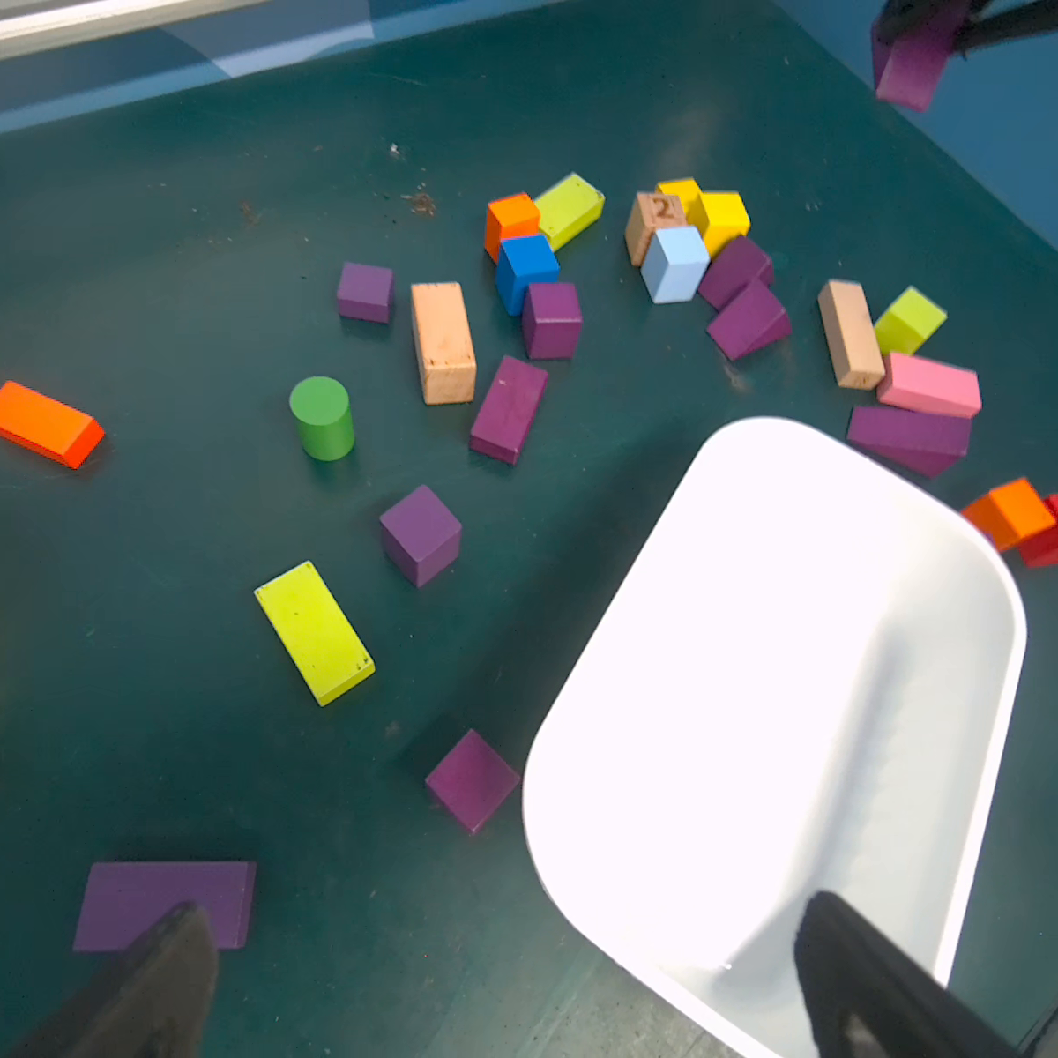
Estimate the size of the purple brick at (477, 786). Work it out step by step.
Actual size ≈ 2.9 cm
Edge pixels: (446, 755), (498, 807)
Apparent size = √((498 - 446)² + (807 - 755)²) = 74 px
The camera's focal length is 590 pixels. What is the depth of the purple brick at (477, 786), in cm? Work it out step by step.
Distance from the camera = focal length × actual size / apparent size = 590 × 2.9 / 74 = 23.1 cm
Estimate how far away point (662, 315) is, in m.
0.40
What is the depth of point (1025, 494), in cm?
34.2
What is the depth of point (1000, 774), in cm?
30.8
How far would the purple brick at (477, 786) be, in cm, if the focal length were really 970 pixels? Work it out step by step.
Distance from the camera = focal length × actual size / apparent size = 970 × 2.9 / 74 = 38.0 cm
